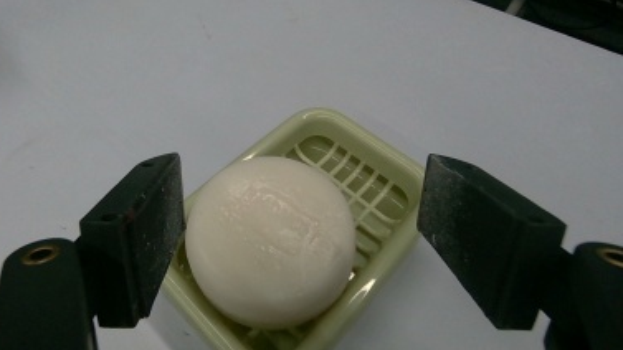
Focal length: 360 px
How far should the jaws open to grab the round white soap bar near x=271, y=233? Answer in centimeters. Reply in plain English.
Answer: The width across the round white soap bar near x=271, y=233 works out to 6.3cm.
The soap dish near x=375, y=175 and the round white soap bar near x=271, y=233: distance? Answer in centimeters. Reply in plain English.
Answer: The Euclidean distance from the soap dish near x=375, y=175 to the round white soap bar near x=271, y=233 measures 7.7cm.
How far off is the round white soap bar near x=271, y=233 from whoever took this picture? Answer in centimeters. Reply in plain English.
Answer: The camera is separated from the round white soap bar near x=271, y=233 by 13.1cm.
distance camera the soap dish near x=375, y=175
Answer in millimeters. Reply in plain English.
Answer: The z-distance from the camera to the soap dish near x=375, y=175 is 183mm.
